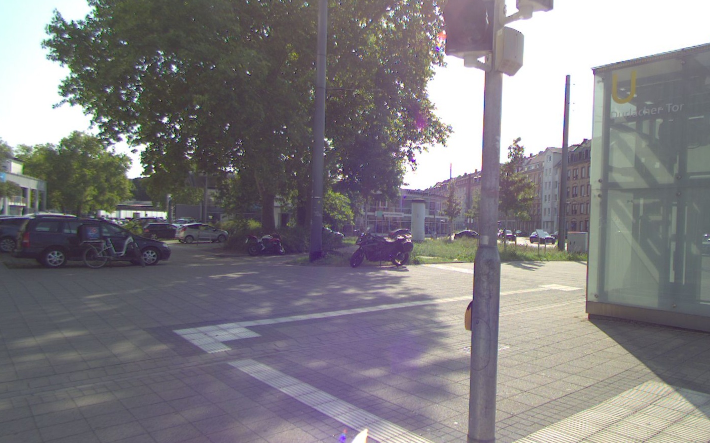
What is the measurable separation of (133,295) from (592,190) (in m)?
8.45

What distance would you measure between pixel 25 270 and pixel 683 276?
14.9 metres

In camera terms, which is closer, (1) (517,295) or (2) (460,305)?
(2) (460,305)

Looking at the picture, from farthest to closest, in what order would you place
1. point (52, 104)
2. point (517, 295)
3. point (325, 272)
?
1. point (52, 104)
2. point (325, 272)
3. point (517, 295)

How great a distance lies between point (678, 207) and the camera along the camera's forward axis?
7.39 metres

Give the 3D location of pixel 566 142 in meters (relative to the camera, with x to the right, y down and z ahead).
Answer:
(12.23, -4.37, 28.19)

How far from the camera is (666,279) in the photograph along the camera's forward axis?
7.47 metres

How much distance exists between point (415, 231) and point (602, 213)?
40452 mm

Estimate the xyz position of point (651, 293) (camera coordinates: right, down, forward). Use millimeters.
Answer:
(4721, 1106, 7643)

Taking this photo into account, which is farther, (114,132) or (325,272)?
(114,132)

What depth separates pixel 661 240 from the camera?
8061 millimetres

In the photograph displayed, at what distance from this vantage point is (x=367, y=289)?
1093 centimetres

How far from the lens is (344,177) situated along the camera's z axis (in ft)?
63.9

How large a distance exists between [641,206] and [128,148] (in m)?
29.3

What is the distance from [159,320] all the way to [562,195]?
25.7 meters

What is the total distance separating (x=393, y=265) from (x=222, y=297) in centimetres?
757

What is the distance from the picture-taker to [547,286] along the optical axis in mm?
12433

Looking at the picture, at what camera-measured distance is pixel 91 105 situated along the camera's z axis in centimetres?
2254

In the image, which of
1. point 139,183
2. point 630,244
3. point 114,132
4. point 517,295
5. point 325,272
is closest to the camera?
point 630,244

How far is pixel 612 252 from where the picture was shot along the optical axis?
8.13 meters

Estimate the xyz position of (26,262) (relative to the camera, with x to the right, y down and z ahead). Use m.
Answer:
(-10.29, 1.25, 16.56)

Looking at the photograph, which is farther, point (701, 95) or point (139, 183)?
point (139, 183)

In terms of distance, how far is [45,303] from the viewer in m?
8.51
